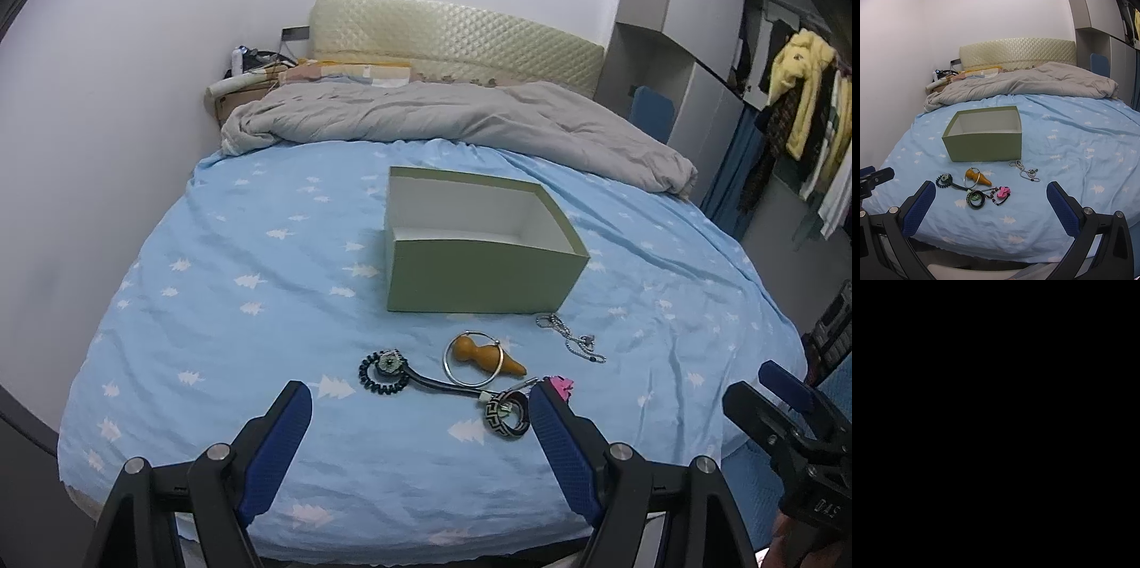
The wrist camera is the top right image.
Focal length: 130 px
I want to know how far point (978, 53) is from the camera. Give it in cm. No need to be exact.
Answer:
161 cm
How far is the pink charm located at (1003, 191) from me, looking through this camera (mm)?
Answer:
315 mm
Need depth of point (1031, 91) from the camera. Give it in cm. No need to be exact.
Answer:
84 cm
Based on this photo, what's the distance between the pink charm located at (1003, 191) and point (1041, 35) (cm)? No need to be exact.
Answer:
210 cm
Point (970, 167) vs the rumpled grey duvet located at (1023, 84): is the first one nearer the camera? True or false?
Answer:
true
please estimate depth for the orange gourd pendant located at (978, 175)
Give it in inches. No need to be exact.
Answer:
14 in
